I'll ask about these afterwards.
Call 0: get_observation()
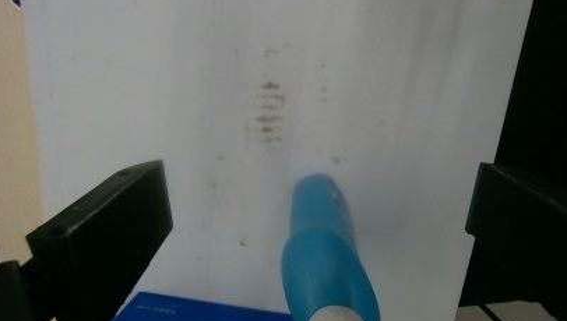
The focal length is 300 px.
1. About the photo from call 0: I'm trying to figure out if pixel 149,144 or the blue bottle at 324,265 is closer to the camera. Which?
the blue bottle at 324,265
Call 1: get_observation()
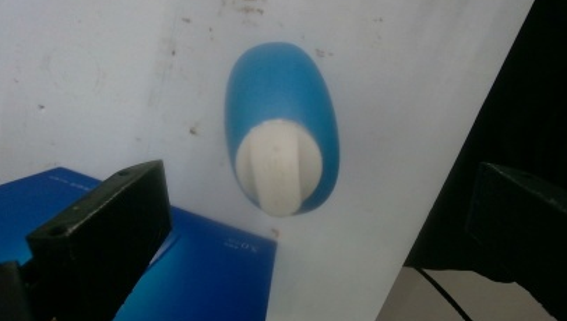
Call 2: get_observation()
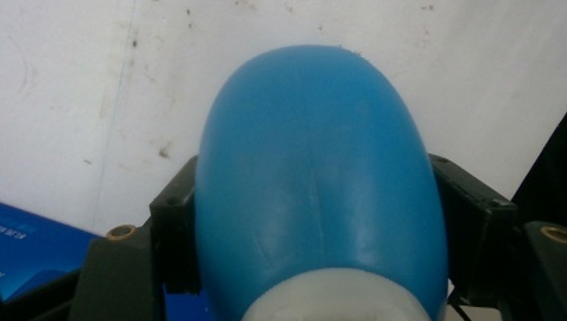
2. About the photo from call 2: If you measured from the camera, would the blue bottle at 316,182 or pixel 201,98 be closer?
the blue bottle at 316,182
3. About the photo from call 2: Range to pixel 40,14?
around 196 mm
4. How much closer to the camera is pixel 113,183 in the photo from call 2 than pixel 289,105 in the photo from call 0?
87 mm
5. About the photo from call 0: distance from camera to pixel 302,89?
around 312 mm
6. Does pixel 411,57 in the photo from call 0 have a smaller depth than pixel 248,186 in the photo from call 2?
nope
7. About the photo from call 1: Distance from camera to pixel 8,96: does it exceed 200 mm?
yep
